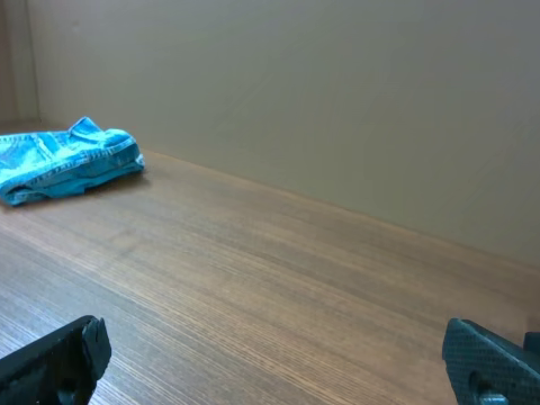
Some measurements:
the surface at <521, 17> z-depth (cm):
44.9
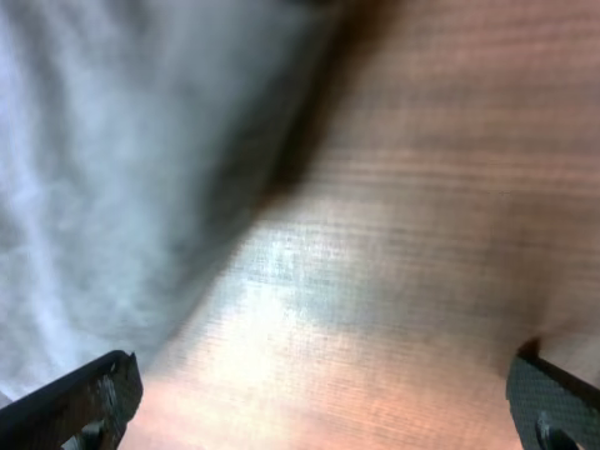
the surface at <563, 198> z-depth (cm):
7.3
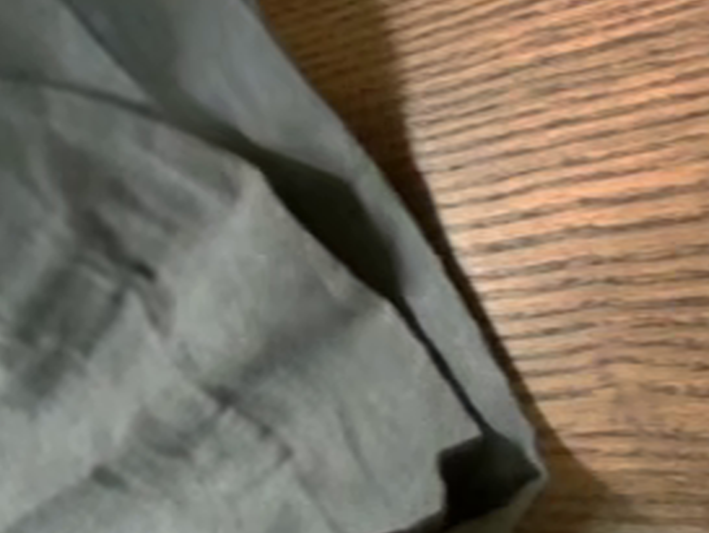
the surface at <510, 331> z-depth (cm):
11.6
